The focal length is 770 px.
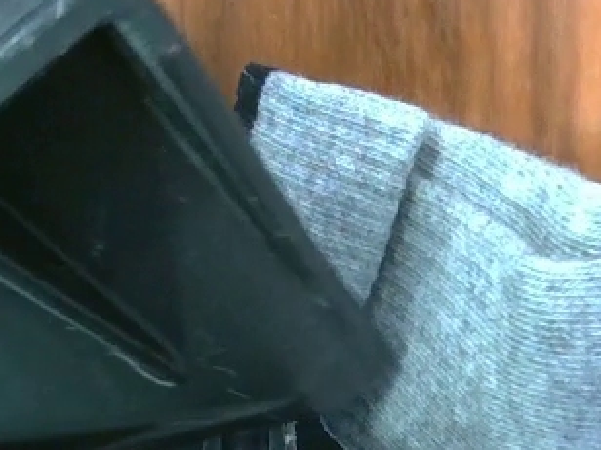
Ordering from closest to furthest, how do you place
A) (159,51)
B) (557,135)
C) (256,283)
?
(159,51), (256,283), (557,135)

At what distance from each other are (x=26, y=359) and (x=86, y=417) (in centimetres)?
1.3

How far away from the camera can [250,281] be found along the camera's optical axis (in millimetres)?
93

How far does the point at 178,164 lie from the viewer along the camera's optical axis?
80 millimetres

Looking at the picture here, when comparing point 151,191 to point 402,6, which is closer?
point 151,191

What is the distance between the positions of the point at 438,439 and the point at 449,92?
0.179 ft

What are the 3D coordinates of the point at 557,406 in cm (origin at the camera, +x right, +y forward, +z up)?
(3.5, 10.6, -2.5)

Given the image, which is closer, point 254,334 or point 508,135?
point 254,334

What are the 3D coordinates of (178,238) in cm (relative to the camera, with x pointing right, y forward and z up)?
(-1.4, 8.5, -0.2)

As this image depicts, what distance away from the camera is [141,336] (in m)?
0.088

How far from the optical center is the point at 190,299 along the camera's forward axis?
9.0 centimetres

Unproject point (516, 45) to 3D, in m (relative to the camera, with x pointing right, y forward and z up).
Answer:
(0.032, 0.118, 0.026)

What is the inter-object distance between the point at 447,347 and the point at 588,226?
27mm

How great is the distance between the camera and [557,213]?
0.360 ft

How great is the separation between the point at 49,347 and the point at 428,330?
0.060m

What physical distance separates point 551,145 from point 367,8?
0.040m

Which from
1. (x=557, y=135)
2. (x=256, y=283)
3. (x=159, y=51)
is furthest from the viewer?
(x=557, y=135)

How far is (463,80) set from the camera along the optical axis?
0.124m

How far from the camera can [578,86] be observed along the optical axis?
4.44 inches

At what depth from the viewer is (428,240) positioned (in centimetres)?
12.0

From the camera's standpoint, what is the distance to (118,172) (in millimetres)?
77

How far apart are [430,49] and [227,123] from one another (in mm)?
65
